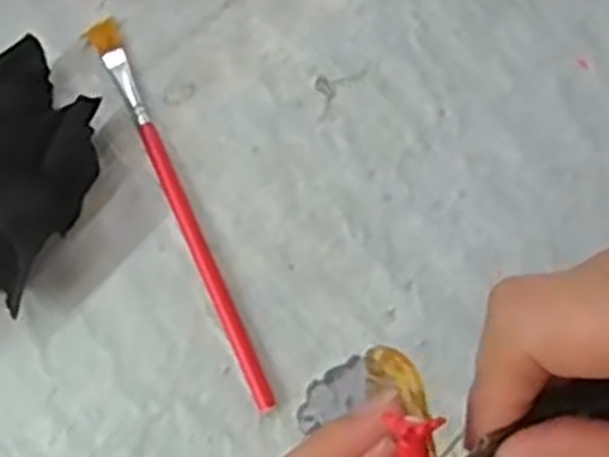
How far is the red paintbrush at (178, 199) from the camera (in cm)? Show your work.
Edge pixels: (97, 23), (264, 413)
Actual size across the view ≈ 15.0 cm
Apparent size = √((264 − 97)² + (413 − 23)²) = 424 px
Focal length ≈ 940 px
Depth = focal length × actual size ÷ apparent size = 940 × 15.0 ÷ 424 = 33.3 cm
